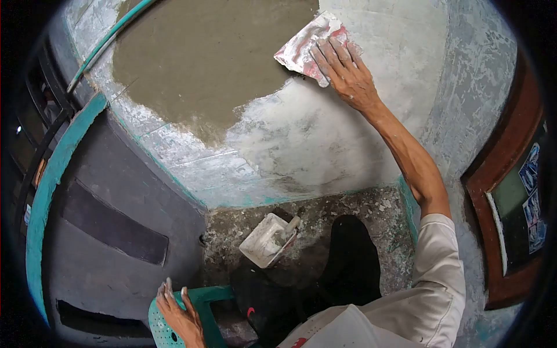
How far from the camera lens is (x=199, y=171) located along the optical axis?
2.422ft

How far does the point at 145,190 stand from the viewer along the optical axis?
0.609 meters

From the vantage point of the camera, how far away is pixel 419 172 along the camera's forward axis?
11.13 inches

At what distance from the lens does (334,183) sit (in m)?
0.854

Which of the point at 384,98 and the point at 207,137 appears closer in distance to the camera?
the point at 384,98

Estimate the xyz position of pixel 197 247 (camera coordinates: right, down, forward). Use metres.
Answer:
(-0.471, 0.399, 0.891)

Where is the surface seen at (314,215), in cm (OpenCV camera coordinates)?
(18.5, 20.0, 92.6)

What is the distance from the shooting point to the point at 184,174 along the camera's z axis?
2.449 feet

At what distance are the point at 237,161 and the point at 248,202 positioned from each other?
1.150ft

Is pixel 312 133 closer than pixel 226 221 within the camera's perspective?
Yes

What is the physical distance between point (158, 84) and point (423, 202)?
74.1 cm

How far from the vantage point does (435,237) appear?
0.672 ft

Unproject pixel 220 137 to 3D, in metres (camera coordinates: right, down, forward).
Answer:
(-0.206, -0.139, 0.585)

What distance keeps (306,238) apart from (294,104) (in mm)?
654

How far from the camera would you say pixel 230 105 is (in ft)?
1.591

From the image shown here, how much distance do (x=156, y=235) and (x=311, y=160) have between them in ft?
2.429

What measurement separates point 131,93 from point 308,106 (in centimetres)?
57.6

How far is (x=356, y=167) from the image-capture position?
0.748 metres

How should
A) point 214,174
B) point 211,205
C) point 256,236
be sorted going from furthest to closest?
point 211,205 → point 256,236 → point 214,174

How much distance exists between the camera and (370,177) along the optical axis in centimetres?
81.9

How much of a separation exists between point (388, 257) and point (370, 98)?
2.502ft

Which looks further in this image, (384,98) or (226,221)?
(226,221)

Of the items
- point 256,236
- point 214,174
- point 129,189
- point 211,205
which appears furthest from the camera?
point 211,205
